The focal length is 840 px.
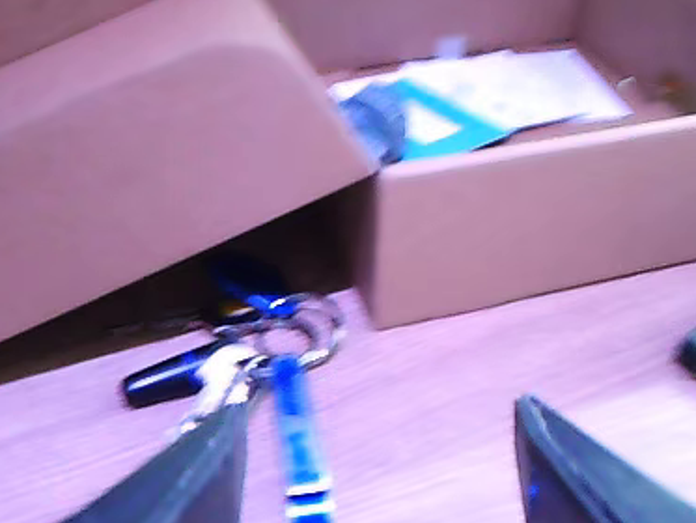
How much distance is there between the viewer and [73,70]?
36.3 centimetres

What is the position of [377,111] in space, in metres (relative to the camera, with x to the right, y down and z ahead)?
(0.013, -0.065, 0.363)

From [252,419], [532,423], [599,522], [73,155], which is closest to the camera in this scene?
[599,522]

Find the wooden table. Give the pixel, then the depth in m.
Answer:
(450,434), 0.270 m

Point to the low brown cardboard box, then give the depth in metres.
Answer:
(620, 197), 0.301 metres

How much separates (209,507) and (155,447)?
16.1 centimetres

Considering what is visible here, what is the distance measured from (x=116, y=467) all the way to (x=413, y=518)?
0.090 m

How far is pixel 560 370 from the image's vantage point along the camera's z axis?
11.53 inches

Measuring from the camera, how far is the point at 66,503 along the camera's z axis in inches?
9.73

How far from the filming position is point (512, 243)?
297 millimetres

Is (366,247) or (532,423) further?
(366,247)

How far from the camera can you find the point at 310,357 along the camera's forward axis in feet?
0.957

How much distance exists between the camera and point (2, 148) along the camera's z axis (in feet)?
0.745

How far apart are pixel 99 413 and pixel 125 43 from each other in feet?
0.565

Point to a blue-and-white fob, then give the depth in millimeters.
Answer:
(299, 439), 253 millimeters

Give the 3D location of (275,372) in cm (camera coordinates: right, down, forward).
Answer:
(-2.4, 3.6, 27.6)

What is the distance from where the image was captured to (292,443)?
0.829 ft

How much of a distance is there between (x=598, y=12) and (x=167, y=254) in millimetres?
320

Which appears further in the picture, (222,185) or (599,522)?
(222,185)

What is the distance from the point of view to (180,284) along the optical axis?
1.060 feet
